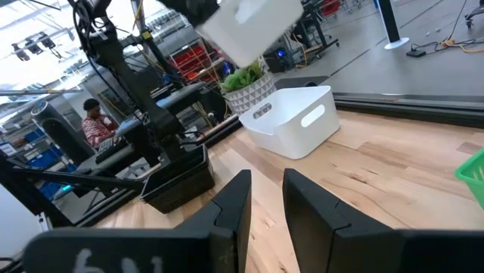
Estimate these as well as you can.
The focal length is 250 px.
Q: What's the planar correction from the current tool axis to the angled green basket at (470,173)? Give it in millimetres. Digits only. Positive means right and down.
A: [186, 48]
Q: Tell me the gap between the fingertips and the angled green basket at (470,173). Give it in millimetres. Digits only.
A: 212
